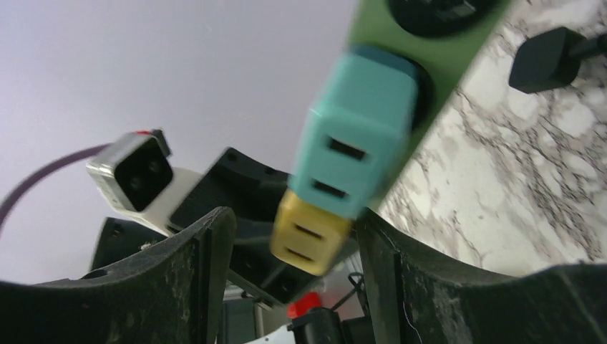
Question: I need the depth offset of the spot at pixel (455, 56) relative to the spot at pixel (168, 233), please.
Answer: -0.116 m

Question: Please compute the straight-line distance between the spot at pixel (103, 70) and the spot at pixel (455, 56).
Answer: 0.494 m

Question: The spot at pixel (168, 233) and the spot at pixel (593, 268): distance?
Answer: 0.218 m

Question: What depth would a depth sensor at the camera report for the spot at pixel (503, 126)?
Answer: 0.265 m

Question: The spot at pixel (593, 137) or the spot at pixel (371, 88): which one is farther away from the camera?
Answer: The spot at pixel (593, 137)

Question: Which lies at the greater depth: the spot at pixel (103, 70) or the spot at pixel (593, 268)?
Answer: The spot at pixel (103, 70)

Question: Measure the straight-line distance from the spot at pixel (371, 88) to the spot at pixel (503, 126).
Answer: 0.233 m

